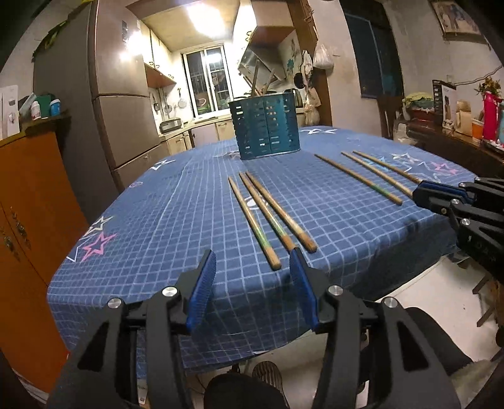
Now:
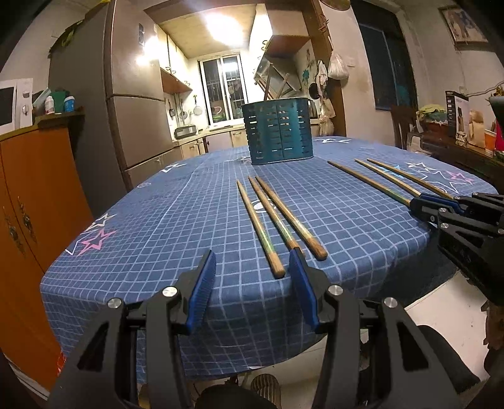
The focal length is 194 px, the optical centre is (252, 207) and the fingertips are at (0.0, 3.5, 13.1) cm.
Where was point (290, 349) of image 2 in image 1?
[289, 333]
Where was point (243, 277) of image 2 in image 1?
[244, 270]
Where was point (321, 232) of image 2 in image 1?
[310, 227]
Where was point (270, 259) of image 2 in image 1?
[266, 253]
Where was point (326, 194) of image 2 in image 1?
[314, 189]
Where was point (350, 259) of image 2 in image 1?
[337, 251]
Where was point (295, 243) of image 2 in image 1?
[288, 238]
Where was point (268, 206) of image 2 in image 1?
[261, 203]
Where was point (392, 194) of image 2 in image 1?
[376, 188]
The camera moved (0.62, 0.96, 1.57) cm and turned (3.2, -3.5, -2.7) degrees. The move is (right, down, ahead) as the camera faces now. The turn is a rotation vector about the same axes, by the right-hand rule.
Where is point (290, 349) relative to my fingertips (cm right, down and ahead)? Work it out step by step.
In image 1: (289, 333)
Lens distortion: too large to triangulate
Estimated depth ≈ 12.5 cm
Right of the camera ≈ 3.2 cm
Down from the camera ≈ 11.6 cm
Offset = (right, down, depth) - fingertips = (3.2, 11.6, 12.5) - (0.0, 3.5, 13.1) = (3.2, 8.1, -0.6) cm
Between the fingers? no
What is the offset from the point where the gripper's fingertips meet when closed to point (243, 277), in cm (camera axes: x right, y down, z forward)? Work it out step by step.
In image 1: (244, 270)
Lens distortion: small
With the camera's turn undone = (244, 270) rotated by (-3.2, 3.5, 2.7) degrees = (253, 282)
Shift in x = 253 - 243 = 10 px
Pixels from centre = 253 - 252 = 1 px
Depth = (focal length · move right - pixels from centre · move ahead) / shift = (194 · 0.62 - 1 · 1.57) / 10 = (120.28 - 1.57) / 10 = 118.71 / 10 = 11.9 cm
Right of the camera ≈ -0.6 cm
Down from the camera ≈ 4.4 cm
Offset = (right, down, depth) - fingertips = (-0.6, 4.4, 11.9) - (0.0, 3.5, 13.1) = (-0.6, 0.9, -1.2) cm
Between the fingers? yes
